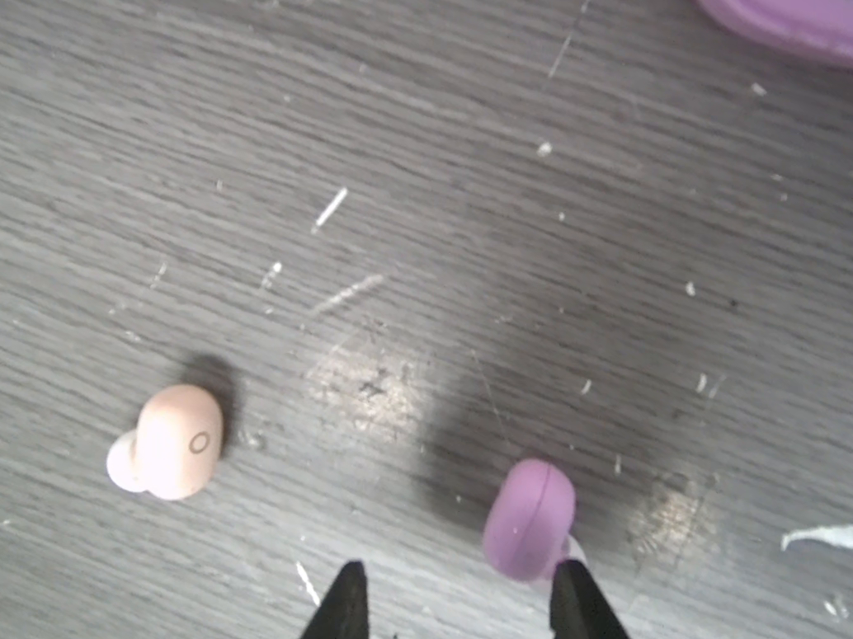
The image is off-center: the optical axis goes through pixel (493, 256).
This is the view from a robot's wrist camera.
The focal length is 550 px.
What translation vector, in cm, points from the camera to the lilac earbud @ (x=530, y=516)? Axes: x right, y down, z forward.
(1.1, 4.0, 9.8)
